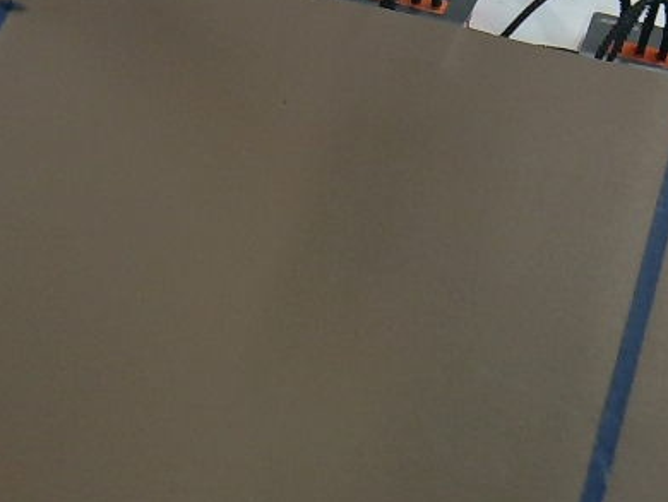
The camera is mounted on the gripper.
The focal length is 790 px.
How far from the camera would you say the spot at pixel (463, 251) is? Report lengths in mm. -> It's 397 mm away.
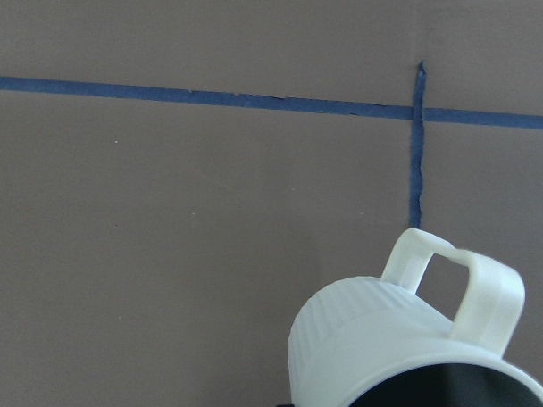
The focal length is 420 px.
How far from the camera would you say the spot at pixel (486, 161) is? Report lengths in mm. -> It's 300 mm away.
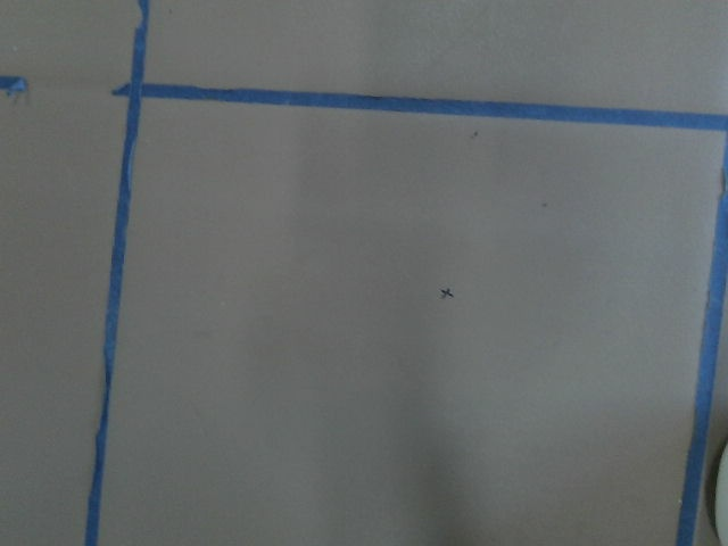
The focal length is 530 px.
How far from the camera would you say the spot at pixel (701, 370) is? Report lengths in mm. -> It's 332 mm away.
